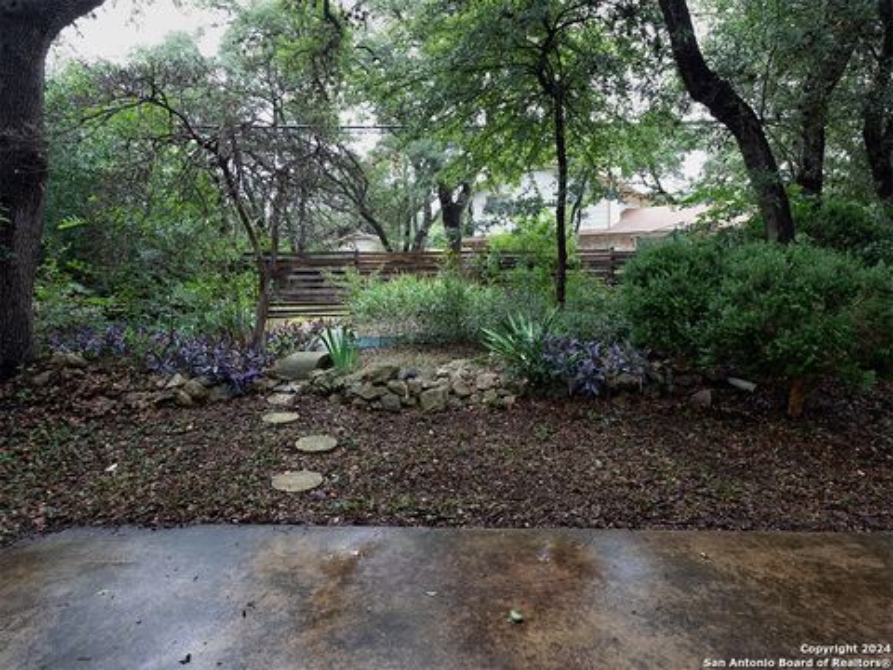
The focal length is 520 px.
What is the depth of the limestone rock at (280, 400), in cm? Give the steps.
Edges: (266, 399), (294, 399)
Physical size ≈ 20.8 cm
Size in the image = 294 - 266 = 28 px
Depth = focal length · physical size / size in the image = 520 · 20.8 / 28 = 386.3 cm
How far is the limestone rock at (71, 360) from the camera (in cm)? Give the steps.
Edges: (52, 357), (87, 363)
Physical size ≈ 28.2 cm
Size in the image = √((87 - 52)² + (363 - 357)²) = 36 px
Depth = focal length · physical size / size in the image = 520 · 28.2 / 36 = 407.3 cm
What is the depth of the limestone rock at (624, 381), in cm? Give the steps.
Edges: (609, 380), (643, 381)
Physical size ≈ 23.0 cm
Size in the image = √((643 - 609)² + (381 - 380)²) = 34 px
Depth = focal length · physical size / size in the image = 520 · 23.0 / 34 = 351.8 cm
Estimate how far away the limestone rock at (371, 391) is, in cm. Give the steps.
Edges: (352, 387), (384, 394)
Physical size ≈ 23.6 cm
Size in the image = √((384 - 352)² + (394 - 387)²) = 33 px
Depth = focal length · physical size / size in the image = 520 · 23.6 / 33 = 371.9 cm
